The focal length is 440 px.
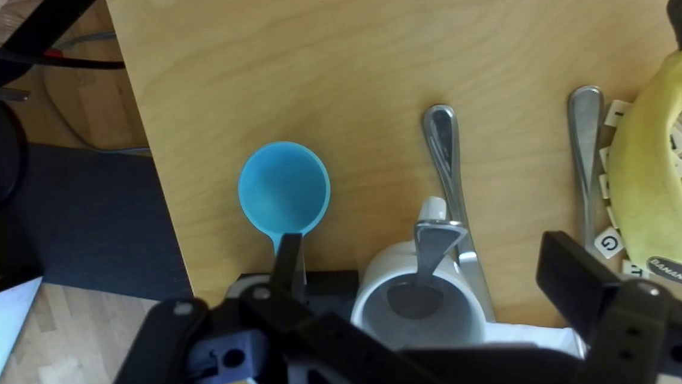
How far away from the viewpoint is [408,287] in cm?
33.7

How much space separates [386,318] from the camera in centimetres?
32.8

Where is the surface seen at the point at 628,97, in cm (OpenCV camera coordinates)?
(21.2, -7.0, 32.5)

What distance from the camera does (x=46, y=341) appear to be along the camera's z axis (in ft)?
4.431

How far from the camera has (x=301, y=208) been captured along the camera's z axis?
0.360m

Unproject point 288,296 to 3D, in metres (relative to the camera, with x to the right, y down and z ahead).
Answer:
(-0.014, 0.027, 0.114)

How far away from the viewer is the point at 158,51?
36.9 cm

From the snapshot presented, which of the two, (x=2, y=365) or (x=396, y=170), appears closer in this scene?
(x=396, y=170)

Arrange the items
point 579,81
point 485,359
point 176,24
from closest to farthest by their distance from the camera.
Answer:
point 485,359, point 579,81, point 176,24

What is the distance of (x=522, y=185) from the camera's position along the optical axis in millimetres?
345

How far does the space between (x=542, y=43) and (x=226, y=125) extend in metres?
0.256

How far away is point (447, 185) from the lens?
0.349 m

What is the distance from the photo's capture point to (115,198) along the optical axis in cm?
118.3

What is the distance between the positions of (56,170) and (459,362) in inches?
53.39

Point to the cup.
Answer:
[389,258]

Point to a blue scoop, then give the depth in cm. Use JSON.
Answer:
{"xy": [284, 188], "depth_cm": 36.6}

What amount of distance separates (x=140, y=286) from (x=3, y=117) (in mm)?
563

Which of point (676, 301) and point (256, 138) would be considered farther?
point (256, 138)

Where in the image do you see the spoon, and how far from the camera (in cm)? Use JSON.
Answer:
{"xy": [431, 248], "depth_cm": 22.1}

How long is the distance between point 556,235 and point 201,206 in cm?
30.6
